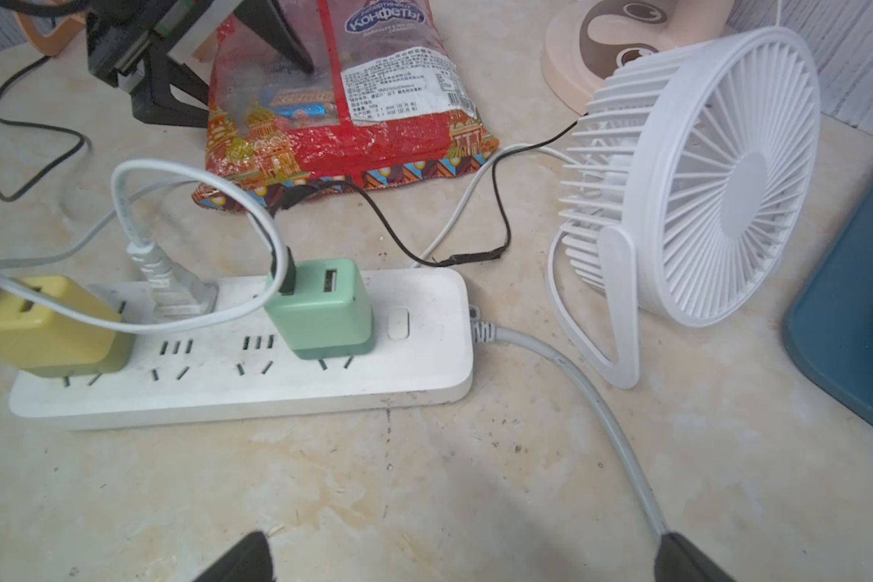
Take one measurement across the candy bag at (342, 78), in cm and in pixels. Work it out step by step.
Physical size: about 17.1 cm
Opposite edges: (209, 104), (449, 58)
Apparent size = sqrt((449 - 209)^2 + (104 - 58)^2) = 244 px
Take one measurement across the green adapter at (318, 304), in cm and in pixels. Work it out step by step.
Physical size: about 4.6 cm
Opposite edges: (314, 260), (323, 357)
Apparent size = sqrt((323 - 314)^2 + (357 - 260)^2) = 97 px
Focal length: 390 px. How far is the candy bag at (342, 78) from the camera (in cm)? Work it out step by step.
Depth = focal length * physical size / apparent size = 390 * 17.1 / 244 = 27.3 cm
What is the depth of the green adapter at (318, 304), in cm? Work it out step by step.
Depth = focal length * physical size / apparent size = 390 * 4.6 / 97 = 18.5 cm
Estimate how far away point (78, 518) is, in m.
0.185
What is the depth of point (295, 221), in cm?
27.7
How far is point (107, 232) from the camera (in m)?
0.265
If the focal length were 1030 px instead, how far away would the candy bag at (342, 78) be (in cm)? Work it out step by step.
Depth = focal length * physical size / apparent size = 1030 * 17.1 / 244 = 72.2 cm
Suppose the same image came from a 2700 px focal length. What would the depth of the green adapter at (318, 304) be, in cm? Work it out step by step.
Depth = focal length * physical size / apparent size = 2700 * 4.6 / 97 = 128.0 cm
